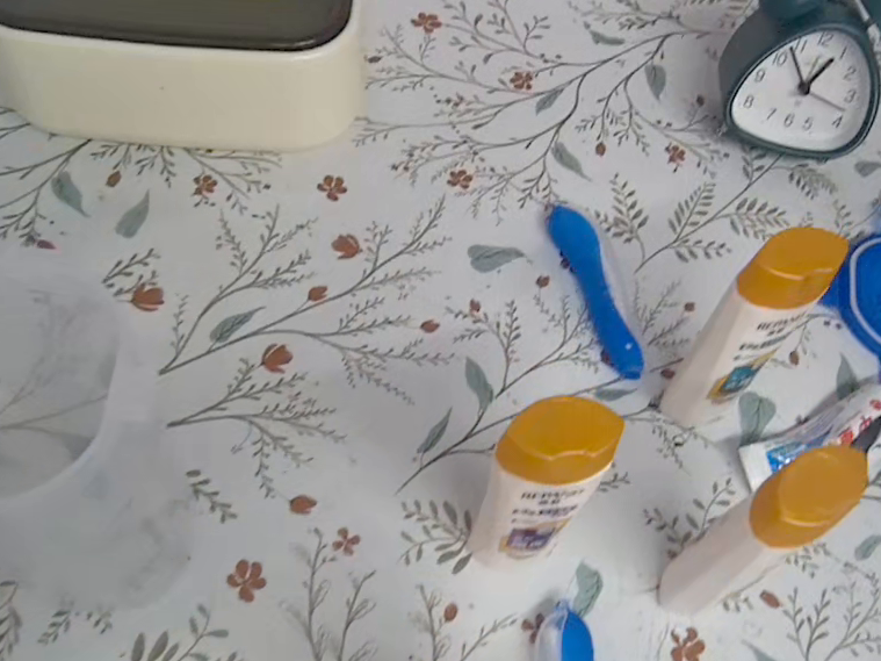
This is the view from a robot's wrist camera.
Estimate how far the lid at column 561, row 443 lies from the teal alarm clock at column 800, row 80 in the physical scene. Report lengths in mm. about 307 mm
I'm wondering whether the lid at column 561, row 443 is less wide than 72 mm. yes
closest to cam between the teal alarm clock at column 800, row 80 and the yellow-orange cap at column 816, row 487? the yellow-orange cap
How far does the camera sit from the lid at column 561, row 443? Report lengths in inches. about 10.3 in
